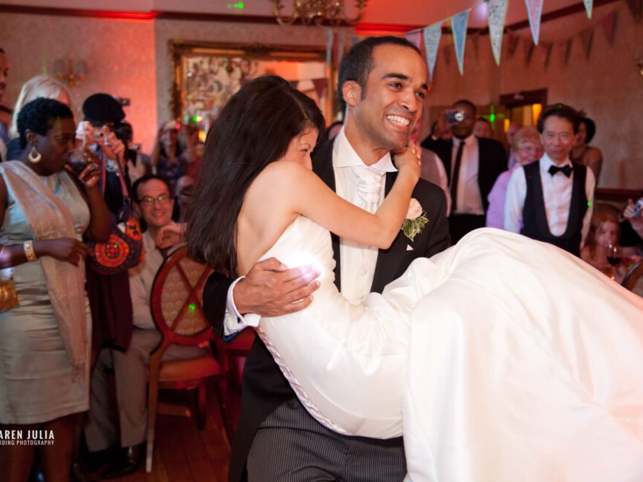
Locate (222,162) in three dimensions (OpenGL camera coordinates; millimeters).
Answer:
(-275, 220, -1947)

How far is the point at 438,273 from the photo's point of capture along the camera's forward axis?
1.85 m

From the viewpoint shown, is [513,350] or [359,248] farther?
[359,248]

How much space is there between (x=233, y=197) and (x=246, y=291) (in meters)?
0.26

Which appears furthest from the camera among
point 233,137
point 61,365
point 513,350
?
point 61,365

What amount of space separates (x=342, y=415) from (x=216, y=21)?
29.5 feet

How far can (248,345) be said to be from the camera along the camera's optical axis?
4.07 meters

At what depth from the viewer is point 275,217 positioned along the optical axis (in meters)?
1.85

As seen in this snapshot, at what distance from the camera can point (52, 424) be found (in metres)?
3.06

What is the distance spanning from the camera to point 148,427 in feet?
12.7

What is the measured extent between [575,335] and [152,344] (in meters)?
2.89

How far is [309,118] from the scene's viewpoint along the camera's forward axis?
200 centimetres

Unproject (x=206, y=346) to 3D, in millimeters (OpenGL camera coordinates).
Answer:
(-709, -650, -4314)

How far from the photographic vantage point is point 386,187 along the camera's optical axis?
92.3 inches

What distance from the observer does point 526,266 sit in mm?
1675

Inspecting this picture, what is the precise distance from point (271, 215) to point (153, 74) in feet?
30.9

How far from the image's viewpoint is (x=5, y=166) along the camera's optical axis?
292 cm

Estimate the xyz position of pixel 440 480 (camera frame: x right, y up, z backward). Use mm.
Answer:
(278, -559, -1637)

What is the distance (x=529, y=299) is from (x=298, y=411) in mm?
745

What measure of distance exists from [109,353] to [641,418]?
307 cm

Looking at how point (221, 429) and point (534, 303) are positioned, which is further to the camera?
point (221, 429)

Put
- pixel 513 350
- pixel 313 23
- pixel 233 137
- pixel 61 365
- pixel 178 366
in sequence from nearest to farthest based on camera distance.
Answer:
pixel 513 350, pixel 233 137, pixel 61 365, pixel 178 366, pixel 313 23

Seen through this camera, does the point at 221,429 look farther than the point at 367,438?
Yes
